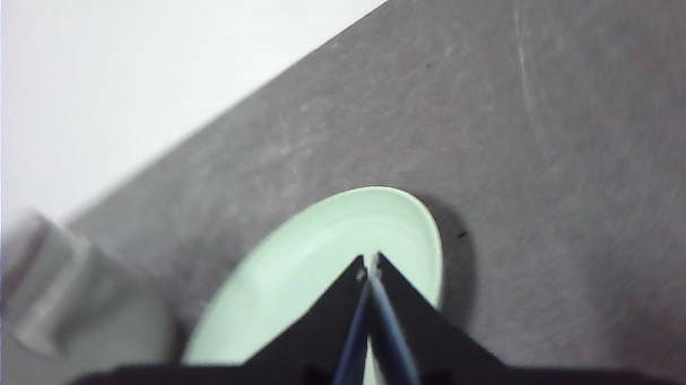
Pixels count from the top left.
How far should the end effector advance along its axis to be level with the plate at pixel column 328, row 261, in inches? 7.9in
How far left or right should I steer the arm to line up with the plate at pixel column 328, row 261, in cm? left by 3.0cm
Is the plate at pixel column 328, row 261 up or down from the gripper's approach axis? down
